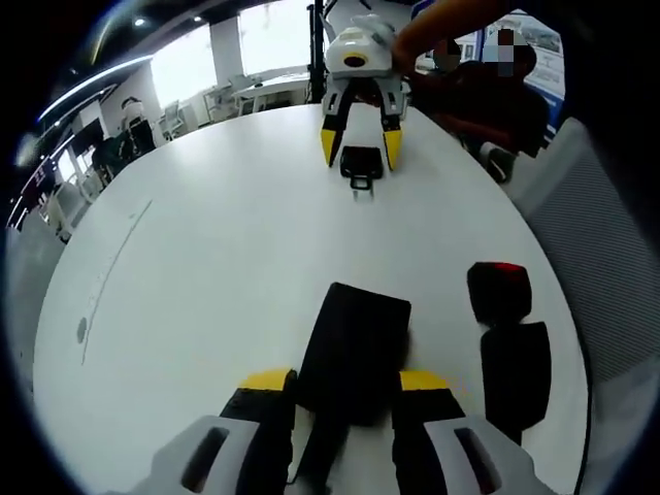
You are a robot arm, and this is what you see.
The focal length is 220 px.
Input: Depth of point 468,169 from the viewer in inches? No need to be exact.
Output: 11 inches
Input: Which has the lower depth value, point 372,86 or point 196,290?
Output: point 196,290
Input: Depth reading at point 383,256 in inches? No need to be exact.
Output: 7 inches
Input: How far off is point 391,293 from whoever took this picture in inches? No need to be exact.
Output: 6 inches
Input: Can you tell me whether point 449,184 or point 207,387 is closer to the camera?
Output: point 207,387
